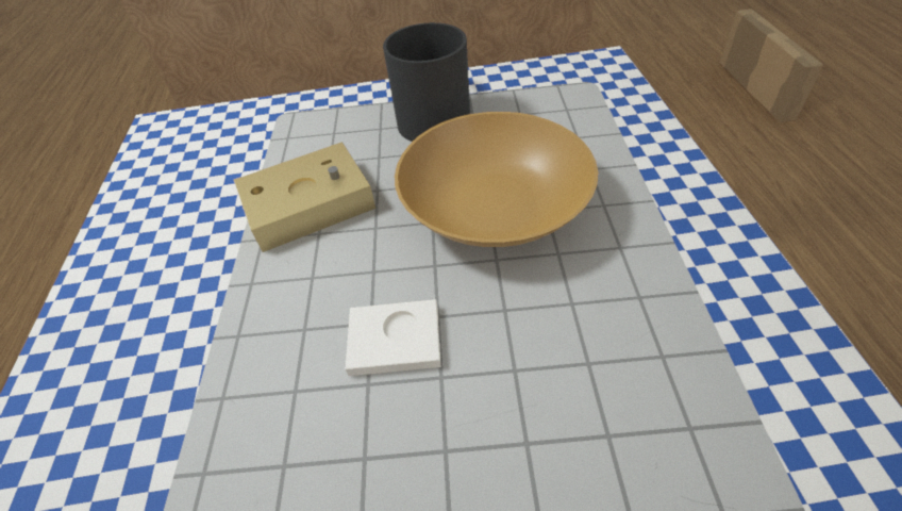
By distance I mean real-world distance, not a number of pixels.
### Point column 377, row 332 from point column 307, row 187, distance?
16.7 cm.

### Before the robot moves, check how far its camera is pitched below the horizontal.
48°.

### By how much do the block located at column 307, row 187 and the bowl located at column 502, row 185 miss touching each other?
2.9 cm.

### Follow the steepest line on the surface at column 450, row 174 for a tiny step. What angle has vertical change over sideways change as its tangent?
34°.

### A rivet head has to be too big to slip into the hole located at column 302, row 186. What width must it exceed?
2.6 cm.

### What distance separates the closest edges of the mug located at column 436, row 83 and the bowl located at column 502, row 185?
2.3 cm.

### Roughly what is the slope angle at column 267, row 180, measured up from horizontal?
0°.

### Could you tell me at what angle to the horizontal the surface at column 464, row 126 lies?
60°.

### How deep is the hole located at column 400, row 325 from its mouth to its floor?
0.5 cm.

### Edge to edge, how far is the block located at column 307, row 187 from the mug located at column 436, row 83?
6.7 cm.

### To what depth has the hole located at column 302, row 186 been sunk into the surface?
0.4 cm.

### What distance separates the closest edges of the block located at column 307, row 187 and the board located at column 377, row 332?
10.3 cm.

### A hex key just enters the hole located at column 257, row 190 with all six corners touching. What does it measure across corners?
1.2 cm.

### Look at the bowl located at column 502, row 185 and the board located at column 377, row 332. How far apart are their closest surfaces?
4.8 cm.

